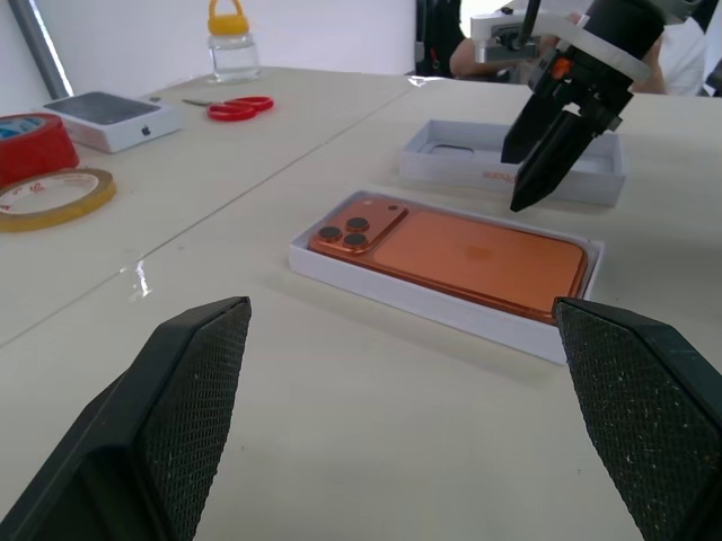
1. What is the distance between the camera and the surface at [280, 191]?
Roughly 38.6 cm from the viewpoint.
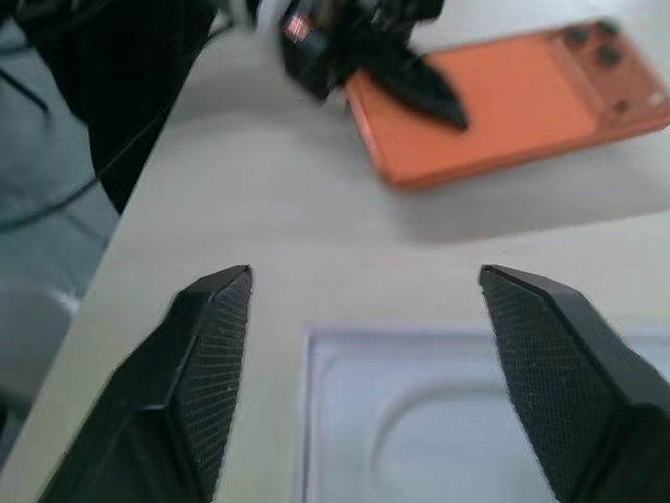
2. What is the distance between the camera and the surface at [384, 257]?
Roughly 19.7 cm from the viewpoint.
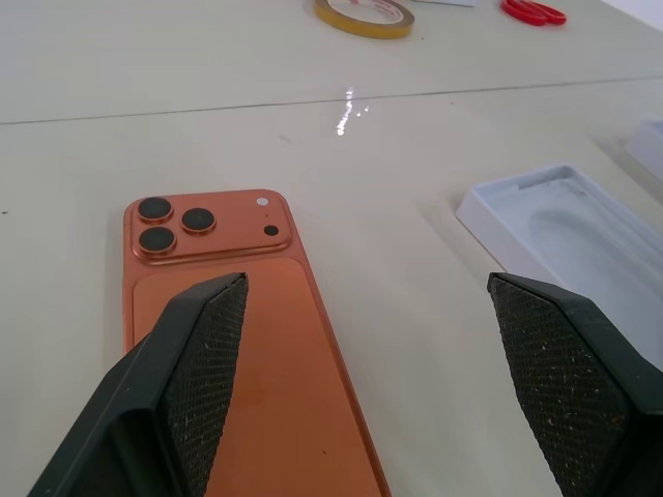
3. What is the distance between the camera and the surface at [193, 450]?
Roughly 6.5 cm from the viewpoint.
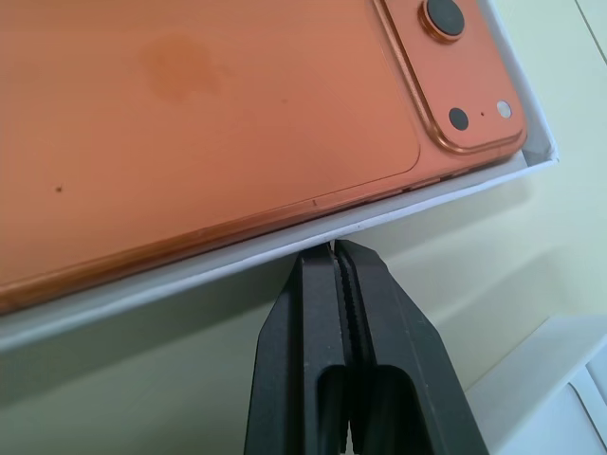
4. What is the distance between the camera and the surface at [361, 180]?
Roughly 8.9 cm from the viewpoint.
